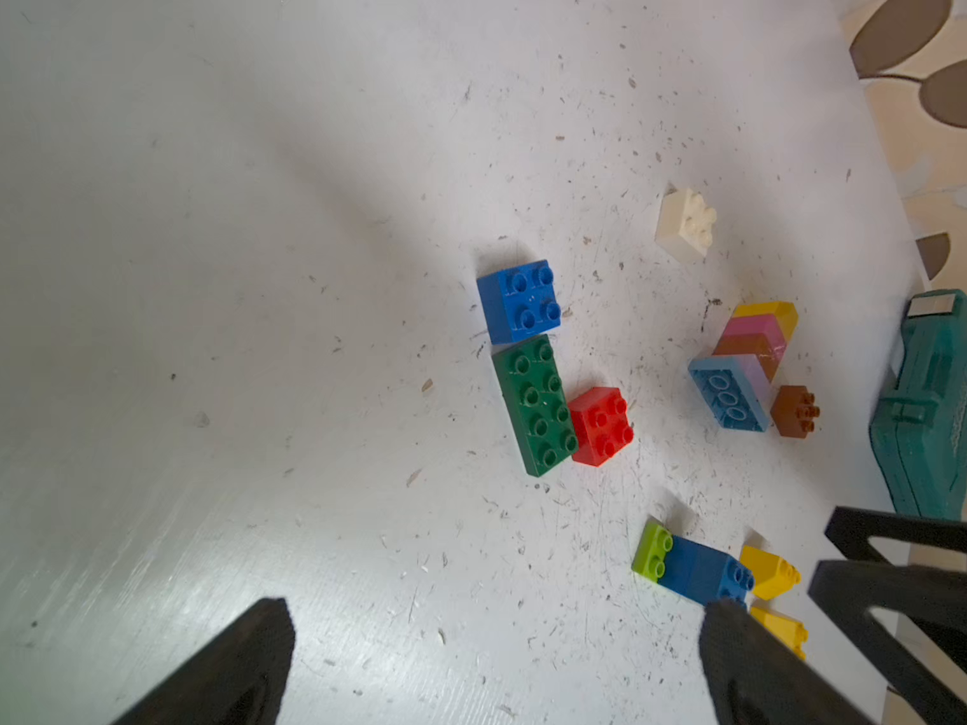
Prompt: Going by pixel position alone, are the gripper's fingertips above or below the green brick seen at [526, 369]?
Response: below

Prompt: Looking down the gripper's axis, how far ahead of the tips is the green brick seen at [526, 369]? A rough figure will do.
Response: 13 centimetres

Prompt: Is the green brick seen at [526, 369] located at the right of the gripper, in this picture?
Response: yes

